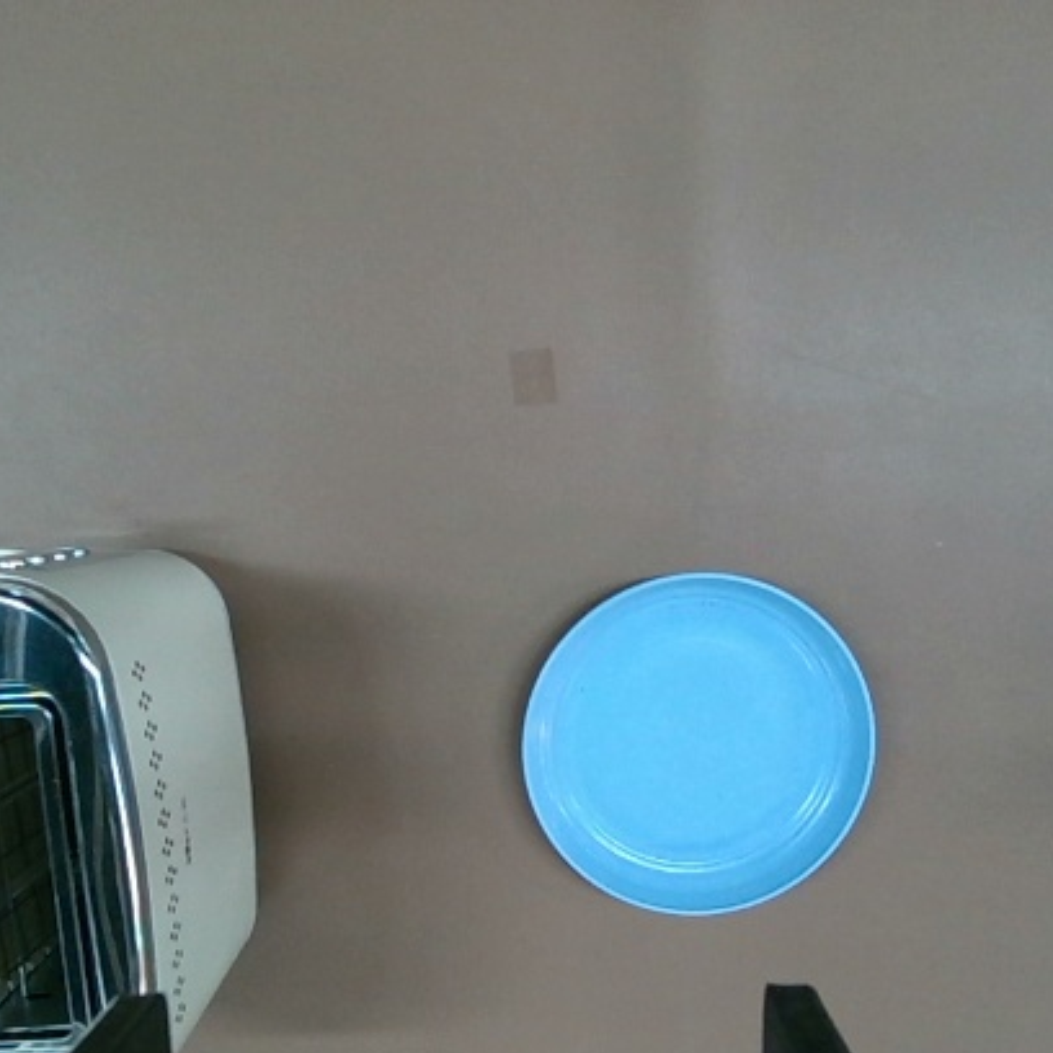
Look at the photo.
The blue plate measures 200 millimeters across.
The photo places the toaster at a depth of 458 millimeters.
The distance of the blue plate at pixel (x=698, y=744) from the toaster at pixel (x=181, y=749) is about 281 millimeters.
